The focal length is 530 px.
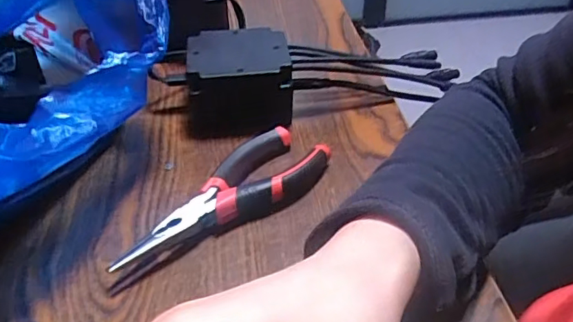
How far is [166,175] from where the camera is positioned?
369 millimetres

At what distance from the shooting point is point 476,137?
0.927ft

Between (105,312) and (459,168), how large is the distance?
0.197 meters

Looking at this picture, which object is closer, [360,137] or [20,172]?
[20,172]

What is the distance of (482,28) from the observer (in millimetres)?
2101

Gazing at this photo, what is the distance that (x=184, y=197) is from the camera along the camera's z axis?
354 millimetres

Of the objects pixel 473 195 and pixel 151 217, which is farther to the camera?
pixel 151 217

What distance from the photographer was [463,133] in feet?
0.922

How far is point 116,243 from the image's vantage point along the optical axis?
1.058 ft

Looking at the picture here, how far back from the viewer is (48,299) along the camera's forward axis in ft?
0.954

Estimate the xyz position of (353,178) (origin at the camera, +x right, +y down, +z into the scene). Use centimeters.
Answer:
(4.6, 1.2, 36.6)

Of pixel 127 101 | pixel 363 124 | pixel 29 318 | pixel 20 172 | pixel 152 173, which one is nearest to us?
pixel 20 172

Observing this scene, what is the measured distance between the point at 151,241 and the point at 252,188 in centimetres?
6.8

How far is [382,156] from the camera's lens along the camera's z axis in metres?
0.381

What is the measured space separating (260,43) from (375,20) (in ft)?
5.233

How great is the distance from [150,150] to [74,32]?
0.410 feet

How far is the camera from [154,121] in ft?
1.359

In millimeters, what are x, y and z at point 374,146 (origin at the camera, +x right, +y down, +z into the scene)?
(65, -10, 392)

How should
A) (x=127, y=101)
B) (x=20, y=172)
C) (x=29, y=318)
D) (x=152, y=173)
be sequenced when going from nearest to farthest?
(x=20, y=172) → (x=29, y=318) → (x=127, y=101) → (x=152, y=173)

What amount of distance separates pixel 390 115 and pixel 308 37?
0.140 metres

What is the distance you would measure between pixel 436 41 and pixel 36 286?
1987 millimetres

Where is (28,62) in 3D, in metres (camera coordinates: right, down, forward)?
(-0.200, -0.076, 0.414)

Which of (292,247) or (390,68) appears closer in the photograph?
(292,247)
